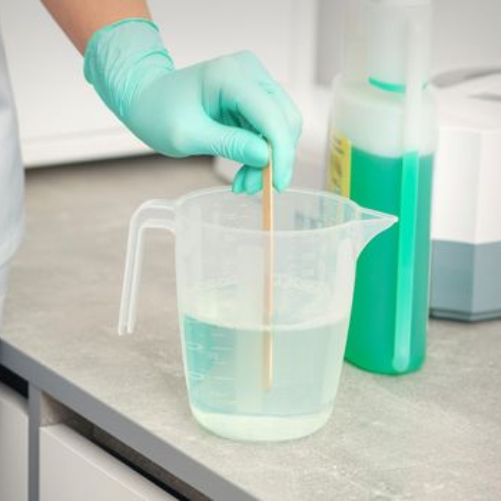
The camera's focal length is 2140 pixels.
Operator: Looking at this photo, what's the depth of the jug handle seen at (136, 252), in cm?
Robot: It's roughly 138.2 cm from the lens.
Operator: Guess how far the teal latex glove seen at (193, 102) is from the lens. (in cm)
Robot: Maybe 137.3 cm.
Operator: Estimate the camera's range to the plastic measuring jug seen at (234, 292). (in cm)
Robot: It's 134.5 cm away.
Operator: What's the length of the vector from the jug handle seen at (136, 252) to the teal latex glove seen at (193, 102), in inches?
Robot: 4.1 in or so.
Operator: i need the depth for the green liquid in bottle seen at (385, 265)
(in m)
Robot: Around 1.444 m.
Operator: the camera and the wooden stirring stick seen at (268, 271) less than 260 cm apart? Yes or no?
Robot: yes
